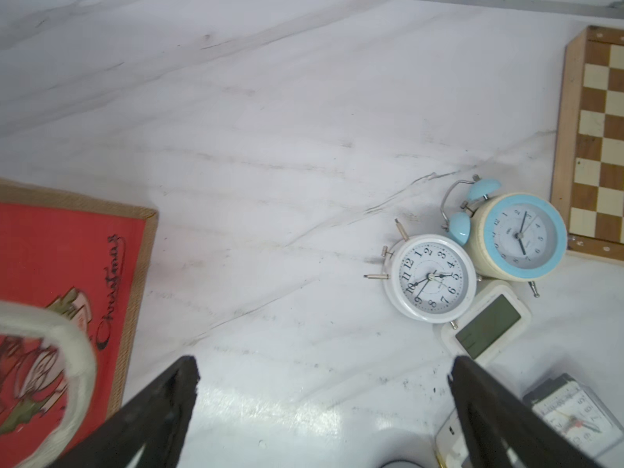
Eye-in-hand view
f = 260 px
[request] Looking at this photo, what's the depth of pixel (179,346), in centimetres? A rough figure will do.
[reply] Looking through the camera, pixel (179,346) is about 32 centimetres away.
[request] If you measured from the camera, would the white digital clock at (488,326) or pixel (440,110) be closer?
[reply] Of the white digital clock at (488,326) and pixel (440,110), the lower depth value goes to the white digital clock at (488,326).
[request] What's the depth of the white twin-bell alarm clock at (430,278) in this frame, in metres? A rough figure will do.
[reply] The white twin-bell alarm clock at (430,278) appears at a camera distance of 0.26 metres.
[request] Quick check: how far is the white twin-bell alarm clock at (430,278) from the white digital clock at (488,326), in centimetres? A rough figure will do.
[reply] The straight-line distance between the white twin-bell alarm clock at (430,278) and the white digital clock at (488,326) is 8 centimetres.
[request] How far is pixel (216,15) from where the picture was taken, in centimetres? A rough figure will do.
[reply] The distance from the camera to pixel (216,15) is 35 centimetres.
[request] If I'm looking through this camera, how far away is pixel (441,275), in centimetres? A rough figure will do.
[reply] Pixel (441,275) is at a depth of 26 centimetres.
